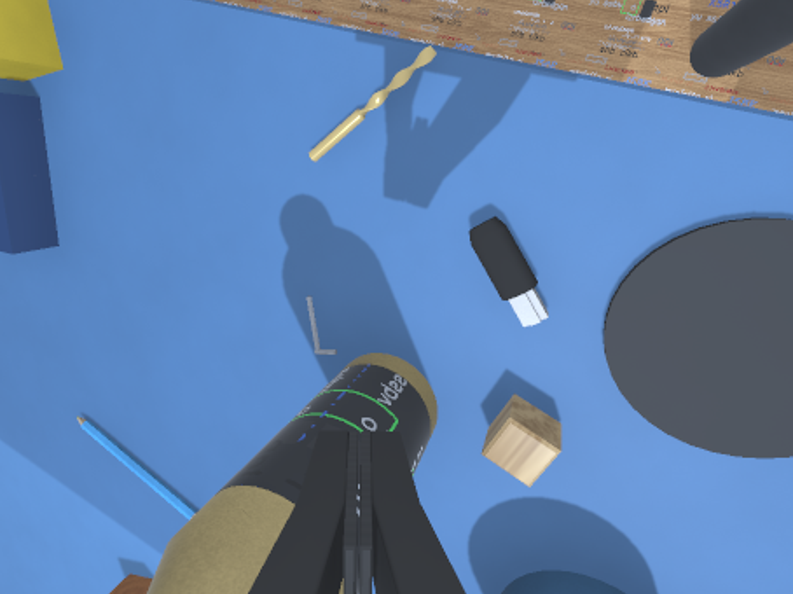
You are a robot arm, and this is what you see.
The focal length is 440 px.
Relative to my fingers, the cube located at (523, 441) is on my right.
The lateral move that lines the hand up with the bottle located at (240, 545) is 3 centimeters to the left.
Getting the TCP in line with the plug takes 7 centimeters to the right and 3 centimeters up.
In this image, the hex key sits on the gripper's left.
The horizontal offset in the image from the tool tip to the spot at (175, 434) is 14 centimeters to the left.
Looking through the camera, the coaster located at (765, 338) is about 17 centimeters away.
